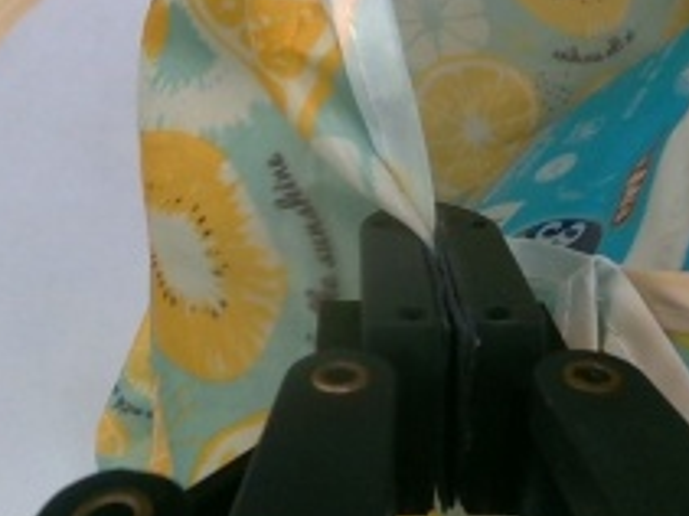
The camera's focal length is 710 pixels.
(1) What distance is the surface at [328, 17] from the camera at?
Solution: 9.7cm
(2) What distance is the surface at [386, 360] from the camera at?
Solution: 8.0cm
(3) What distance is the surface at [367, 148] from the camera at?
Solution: 9.8cm
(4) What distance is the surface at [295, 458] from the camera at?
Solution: 6.1cm
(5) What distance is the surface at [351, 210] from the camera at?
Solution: 11.9cm
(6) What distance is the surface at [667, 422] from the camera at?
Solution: 6.4cm
